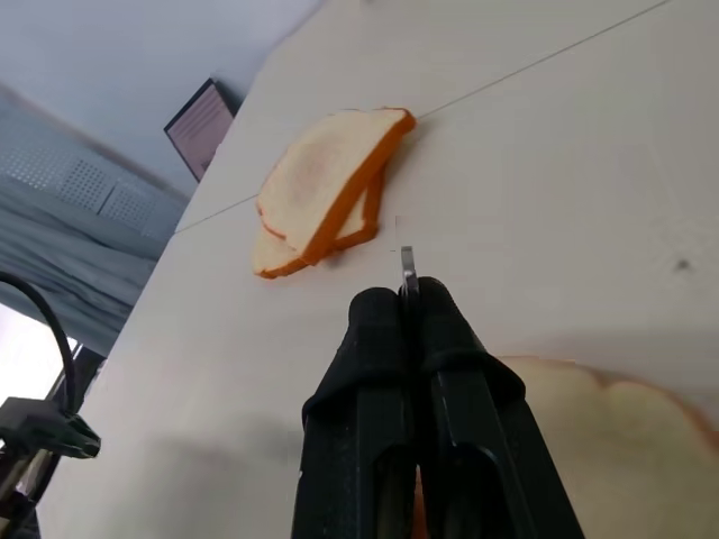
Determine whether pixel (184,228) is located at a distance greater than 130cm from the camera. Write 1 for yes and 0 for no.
0
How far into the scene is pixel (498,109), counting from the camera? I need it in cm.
23.5cm
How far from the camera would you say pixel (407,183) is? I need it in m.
0.264m
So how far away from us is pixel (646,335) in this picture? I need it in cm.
12.6cm
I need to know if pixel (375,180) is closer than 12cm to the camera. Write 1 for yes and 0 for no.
0
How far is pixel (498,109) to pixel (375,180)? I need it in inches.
3.3in
